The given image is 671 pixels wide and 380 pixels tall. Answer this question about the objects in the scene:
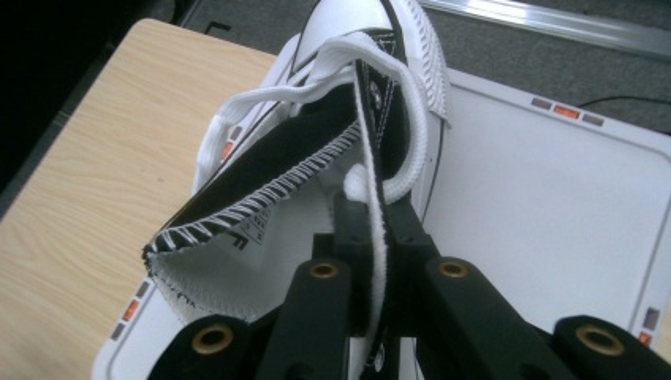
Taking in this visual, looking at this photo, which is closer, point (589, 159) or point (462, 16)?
point (589, 159)

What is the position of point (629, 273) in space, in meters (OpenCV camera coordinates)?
(0.151, 0.043, 0.175)

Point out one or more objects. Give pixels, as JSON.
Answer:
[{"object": "white box lid", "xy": [545, 208]}]

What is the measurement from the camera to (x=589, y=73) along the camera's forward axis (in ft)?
3.29

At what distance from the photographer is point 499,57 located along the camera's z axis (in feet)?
3.49

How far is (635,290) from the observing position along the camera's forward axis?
17.2 centimetres

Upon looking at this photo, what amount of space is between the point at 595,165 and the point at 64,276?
0.52m

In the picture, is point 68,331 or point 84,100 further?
point 84,100

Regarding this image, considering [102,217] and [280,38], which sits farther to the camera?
[280,38]

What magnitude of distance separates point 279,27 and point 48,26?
2.233ft

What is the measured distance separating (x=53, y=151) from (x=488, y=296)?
565 millimetres

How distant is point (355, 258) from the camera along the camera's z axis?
80 millimetres

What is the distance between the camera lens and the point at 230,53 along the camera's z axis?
44.9 cm

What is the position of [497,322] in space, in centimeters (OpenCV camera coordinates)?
(2.7, 2.2, 5.7)

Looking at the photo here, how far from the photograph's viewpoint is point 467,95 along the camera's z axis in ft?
0.70

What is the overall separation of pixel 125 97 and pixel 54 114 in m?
0.94

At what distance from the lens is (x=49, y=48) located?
3.351 ft

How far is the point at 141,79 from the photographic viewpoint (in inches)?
18.16
